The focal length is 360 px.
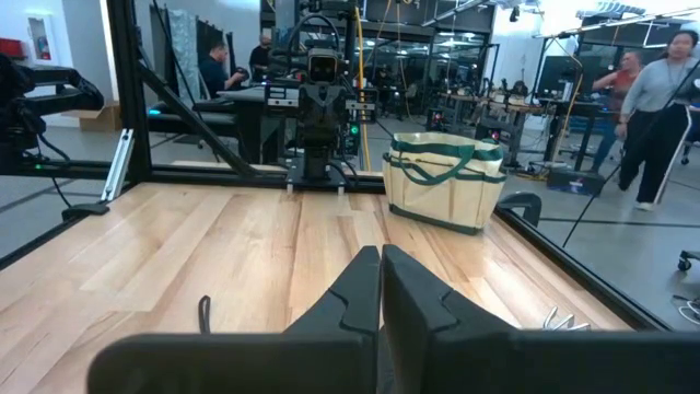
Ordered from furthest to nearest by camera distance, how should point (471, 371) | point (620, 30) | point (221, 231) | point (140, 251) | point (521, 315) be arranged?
point (620, 30) → point (221, 231) → point (140, 251) → point (521, 315) → point (471, 371)

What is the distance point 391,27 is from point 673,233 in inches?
167.54

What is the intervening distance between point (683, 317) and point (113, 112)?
6.134m

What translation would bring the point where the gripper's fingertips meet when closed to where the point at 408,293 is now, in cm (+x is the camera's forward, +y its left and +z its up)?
(-3.5, -0.2, -0.1)

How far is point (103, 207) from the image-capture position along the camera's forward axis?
581 mm

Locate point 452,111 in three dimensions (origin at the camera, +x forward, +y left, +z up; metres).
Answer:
(5.256, -1.574, 1.309)

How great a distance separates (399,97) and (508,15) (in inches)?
72.10

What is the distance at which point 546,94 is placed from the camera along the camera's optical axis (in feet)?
15.104

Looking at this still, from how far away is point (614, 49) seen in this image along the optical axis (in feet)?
14.856

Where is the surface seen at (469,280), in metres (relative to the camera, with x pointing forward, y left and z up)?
(0.467, -0.163, -0.108)

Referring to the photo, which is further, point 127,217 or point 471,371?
point 127,217

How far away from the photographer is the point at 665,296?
2.091 m

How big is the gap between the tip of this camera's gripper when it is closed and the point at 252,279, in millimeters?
352

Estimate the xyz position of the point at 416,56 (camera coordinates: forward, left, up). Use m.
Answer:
(5.255, -1.038, 2.125)

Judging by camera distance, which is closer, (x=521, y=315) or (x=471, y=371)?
(x=471, y=371)

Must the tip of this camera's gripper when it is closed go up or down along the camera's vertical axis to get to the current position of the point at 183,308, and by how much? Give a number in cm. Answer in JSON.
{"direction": "down", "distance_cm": 9.6}

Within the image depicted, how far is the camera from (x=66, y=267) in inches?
16.55

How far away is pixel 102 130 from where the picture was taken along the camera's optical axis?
4.853 m

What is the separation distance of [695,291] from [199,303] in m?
2.942

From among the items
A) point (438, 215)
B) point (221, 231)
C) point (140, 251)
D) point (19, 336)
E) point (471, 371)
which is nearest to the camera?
point (471, 371)

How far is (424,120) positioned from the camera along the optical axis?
5.418 m

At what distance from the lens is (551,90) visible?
455.6cm

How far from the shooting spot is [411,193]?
624mm

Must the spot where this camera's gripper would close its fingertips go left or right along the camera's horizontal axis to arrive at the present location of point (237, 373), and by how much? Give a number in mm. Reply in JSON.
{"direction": "left", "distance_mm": 21}

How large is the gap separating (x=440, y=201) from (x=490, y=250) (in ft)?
0.364

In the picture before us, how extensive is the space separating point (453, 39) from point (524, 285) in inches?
210.99

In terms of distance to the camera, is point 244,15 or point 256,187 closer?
point 256,187
